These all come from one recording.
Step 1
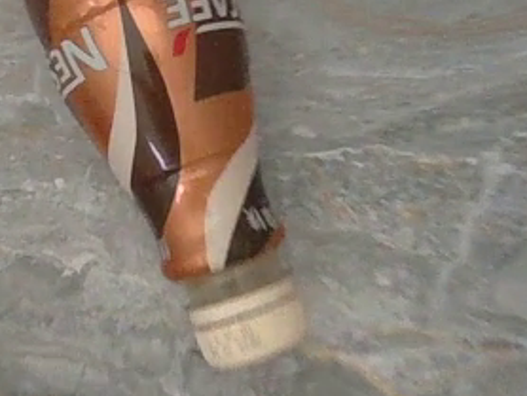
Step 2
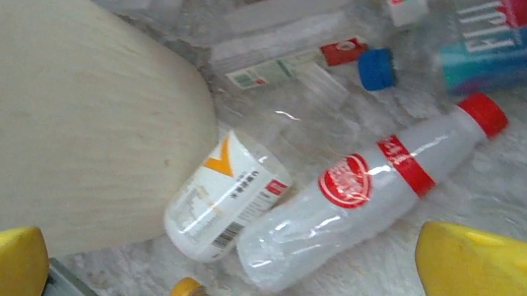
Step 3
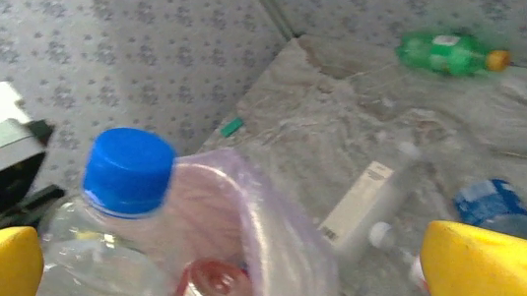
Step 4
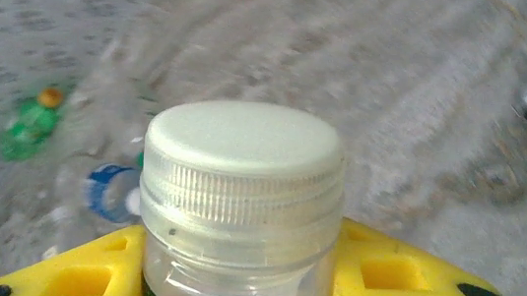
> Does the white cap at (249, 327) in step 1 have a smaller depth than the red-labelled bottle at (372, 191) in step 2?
yes
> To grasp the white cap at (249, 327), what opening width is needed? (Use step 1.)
~0.7 inches
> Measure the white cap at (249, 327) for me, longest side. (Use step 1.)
~1.2 inches
